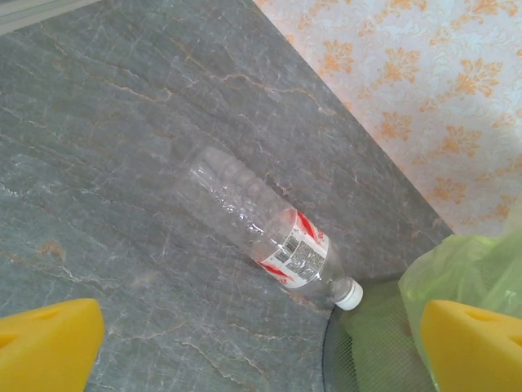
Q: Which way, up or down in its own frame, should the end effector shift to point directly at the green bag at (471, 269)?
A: Down
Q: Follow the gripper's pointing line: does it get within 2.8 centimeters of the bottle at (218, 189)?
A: No
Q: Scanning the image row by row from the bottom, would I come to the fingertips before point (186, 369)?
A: No
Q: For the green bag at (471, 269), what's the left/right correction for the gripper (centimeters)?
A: 16.7 centimeters to the right
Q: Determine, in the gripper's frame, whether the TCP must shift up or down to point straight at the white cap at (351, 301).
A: Down
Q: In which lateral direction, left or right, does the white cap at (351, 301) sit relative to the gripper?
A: Right
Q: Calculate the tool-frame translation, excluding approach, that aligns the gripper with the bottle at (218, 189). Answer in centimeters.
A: 3.8 centimeters to the left; 4.5 centimeters down
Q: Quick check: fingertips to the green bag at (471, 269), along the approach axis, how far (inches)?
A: ~5.3 inches
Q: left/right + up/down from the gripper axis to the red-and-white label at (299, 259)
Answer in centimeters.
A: 3.6 centimeters to the right; 11.0 centimeters down
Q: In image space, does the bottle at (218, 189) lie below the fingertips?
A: No
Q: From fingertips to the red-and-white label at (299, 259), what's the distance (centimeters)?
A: ~20.9 centimeters
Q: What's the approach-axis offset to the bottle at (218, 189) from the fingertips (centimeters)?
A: ~18.6 centimeters
